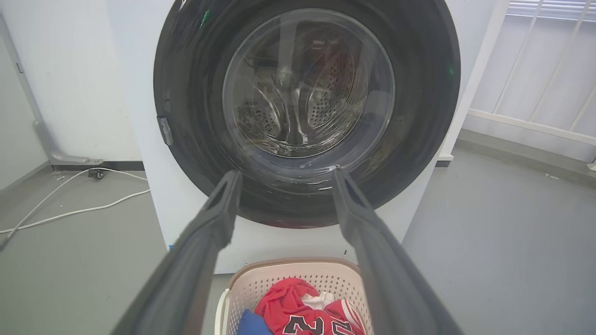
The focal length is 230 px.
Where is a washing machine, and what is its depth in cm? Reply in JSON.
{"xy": [270, 55], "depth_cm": 38.3}
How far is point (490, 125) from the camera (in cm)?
160.7
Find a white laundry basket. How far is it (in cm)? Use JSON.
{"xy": [329, 273], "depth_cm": 53.0}
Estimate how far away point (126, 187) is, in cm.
94.7
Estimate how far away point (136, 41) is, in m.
0.33
